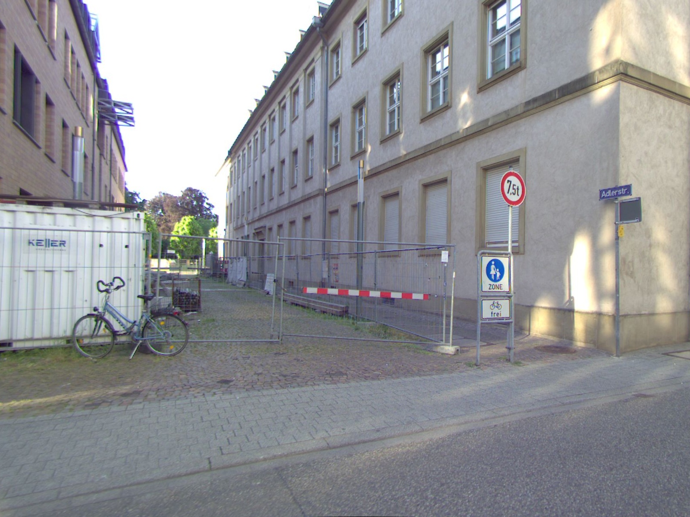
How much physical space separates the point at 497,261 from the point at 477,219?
4314mm

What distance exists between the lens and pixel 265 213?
105 ft

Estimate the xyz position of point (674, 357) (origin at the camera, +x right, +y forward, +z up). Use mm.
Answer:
(5536, 6862, -1602)

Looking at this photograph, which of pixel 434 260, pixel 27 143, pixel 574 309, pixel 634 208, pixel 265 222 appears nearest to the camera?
pixel 634 208

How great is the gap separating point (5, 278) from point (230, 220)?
41825 millimetres

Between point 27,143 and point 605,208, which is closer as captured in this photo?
point 605,208

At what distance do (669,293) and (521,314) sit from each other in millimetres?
2967

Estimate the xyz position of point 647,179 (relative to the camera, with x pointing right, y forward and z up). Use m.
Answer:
(6.00, 8.16, 1.50)

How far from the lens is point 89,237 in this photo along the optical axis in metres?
7.59

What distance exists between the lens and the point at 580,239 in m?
8.31

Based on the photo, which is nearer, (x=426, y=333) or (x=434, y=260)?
(x=426, y=333)

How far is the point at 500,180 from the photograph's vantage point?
713 cm

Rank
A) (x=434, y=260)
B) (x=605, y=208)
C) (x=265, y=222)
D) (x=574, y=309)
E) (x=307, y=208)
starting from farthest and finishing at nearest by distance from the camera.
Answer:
(x=265, y=222) → (x=307, y=208) → (x=434, y=260) → (x=574, y=309) → (x=605, y=208)

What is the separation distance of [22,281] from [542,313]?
9.82 meters

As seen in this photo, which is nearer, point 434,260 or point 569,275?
point 569,275

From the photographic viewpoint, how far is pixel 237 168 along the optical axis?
42.9 m

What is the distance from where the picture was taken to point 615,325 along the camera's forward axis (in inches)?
304

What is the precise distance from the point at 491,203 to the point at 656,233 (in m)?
3.68

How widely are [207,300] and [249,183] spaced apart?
961 inches

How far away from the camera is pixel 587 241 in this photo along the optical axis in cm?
815

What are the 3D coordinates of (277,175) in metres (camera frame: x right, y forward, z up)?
(-4.61, 29.29, 5.41)

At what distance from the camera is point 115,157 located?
44630mm

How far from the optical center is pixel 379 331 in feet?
29.8
